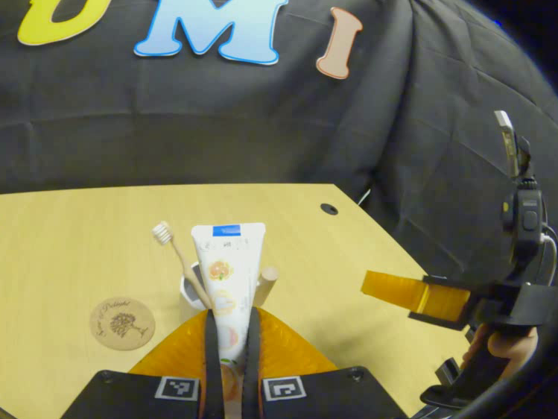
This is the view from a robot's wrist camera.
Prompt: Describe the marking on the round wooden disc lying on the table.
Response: It has a dark tree-like design with a line of lettering curving above it.

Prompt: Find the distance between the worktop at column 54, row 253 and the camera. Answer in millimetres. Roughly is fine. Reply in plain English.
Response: Depth: 277 millimetres.

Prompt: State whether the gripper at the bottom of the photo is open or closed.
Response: It is mostly closed, with its fingers brought in around a white tube.

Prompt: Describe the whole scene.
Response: A gripper with orange and black fingers reaches over a pale wooden table and holds a white tube, with a toothbrush in a holder behind it and a round wooden disc to the left. Another gripper with an orange finger is visible on the right. A black cloth hangs behind the table, with large colourful letters attached to it.

